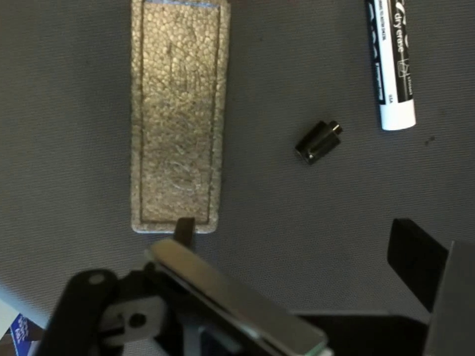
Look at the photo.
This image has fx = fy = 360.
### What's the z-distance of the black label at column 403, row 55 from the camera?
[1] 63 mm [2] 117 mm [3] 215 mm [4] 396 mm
3

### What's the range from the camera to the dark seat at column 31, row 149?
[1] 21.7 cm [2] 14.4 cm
1

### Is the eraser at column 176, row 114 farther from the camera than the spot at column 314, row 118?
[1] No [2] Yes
1

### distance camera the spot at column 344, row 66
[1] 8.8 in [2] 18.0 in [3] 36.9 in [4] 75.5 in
1

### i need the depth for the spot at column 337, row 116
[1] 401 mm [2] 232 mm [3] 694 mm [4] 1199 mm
2

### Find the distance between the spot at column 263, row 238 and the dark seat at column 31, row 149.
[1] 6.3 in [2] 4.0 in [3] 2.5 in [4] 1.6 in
1

